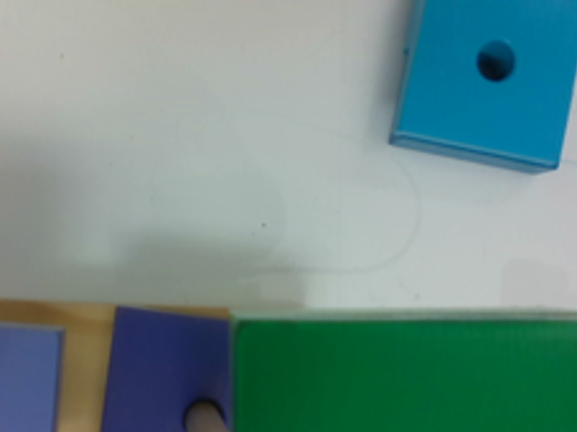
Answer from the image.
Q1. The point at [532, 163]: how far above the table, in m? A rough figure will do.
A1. 0.02

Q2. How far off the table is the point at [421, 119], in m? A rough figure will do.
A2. 0.02

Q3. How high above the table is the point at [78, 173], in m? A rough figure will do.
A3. 0.00

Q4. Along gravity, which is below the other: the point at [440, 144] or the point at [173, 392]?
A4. point at [440, 144]

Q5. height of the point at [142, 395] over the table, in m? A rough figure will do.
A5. 0.04

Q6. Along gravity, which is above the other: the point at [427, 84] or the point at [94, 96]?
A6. point at [427, 84]

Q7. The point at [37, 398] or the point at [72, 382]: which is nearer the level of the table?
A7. point at [72, 382]

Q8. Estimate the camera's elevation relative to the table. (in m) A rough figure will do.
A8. 0.34

